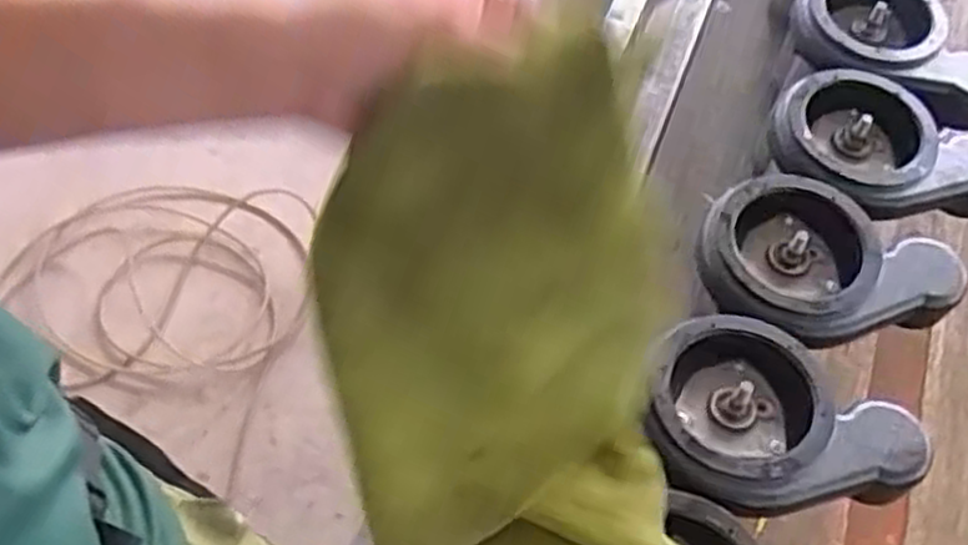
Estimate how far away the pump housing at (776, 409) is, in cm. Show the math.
Edges: (661, 359), (924, 478)
True span ≈ 16.9 cm
Apparent span = √((924 - 661)² + (478 - 359)²) = 289 px
Focal length ≈ 920 px
Distance from the camera = focal length × true span / apparent span = 920 × 16.9 / 289 = 53.8 cm
